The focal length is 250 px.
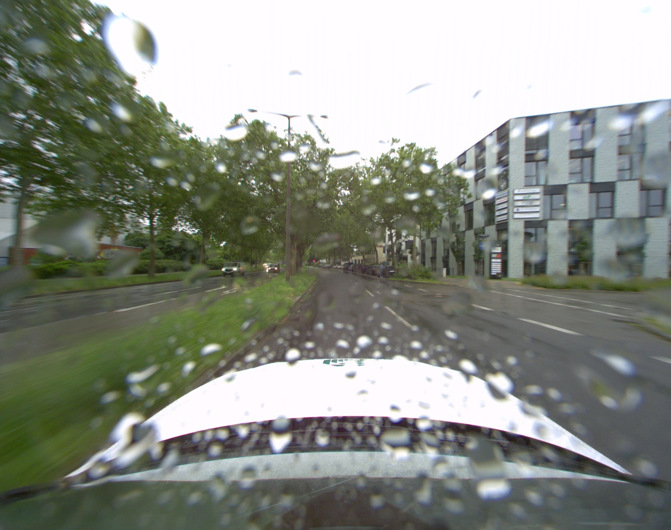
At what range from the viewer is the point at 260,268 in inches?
2801

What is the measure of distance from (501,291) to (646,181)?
26.1 meters

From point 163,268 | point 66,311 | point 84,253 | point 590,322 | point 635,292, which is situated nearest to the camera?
point 590,322

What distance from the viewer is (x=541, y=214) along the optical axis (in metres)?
27.1

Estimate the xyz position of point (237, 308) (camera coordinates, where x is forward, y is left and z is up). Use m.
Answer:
(6.53, 2.68, -1.16)

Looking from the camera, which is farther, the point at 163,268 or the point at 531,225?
the point at 163,268

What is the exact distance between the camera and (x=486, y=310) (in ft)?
27.1

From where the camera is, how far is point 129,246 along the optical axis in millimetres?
43314

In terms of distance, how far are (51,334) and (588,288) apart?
25.0 m

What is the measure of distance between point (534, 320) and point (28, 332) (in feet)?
39.9

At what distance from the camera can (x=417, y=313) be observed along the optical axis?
7862 mm

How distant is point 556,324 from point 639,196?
3845 cm

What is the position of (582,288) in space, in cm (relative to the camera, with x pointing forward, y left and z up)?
(1648, -1589, -164)

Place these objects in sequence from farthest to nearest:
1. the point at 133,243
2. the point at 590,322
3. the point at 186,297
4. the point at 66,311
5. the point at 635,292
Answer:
1. the point at 133,243
2. the point at 635,292
3. the point at 186,297
4. the point at 66,311
5. the point at 590,322

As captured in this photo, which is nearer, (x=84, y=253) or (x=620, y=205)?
(x=620, y=205)

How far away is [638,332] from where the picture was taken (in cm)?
569

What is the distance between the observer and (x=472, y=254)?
3444cm

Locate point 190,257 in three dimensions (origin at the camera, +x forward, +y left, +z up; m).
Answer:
(46.89, 27.93, 1.11)

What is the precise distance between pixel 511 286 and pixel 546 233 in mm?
15464

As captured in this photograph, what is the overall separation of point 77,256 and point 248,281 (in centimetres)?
2456

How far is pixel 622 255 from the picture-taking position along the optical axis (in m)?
25.5

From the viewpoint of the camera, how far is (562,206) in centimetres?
3173
